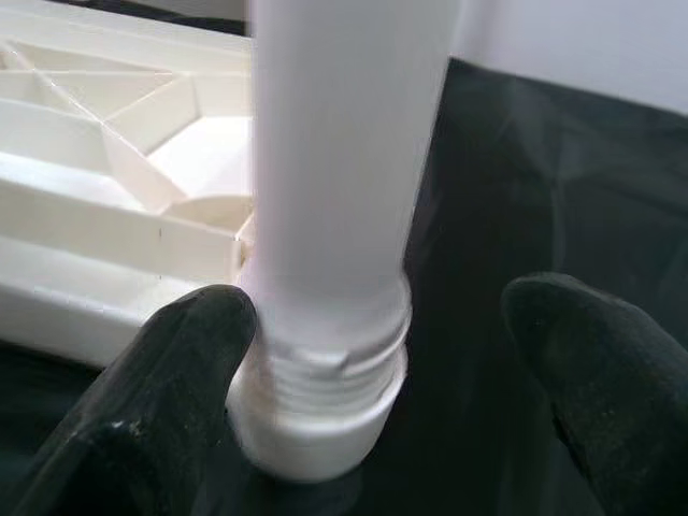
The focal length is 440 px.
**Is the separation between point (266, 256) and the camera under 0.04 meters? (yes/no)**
no

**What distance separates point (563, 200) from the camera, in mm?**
Close to 292 millimeters.

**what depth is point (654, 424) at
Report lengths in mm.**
Roughly 60 millimeters from the viewpoint.

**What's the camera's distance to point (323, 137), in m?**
Close to 0.071 meters.

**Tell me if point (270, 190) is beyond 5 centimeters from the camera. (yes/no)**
yes

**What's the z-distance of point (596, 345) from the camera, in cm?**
7.2 centimeters.

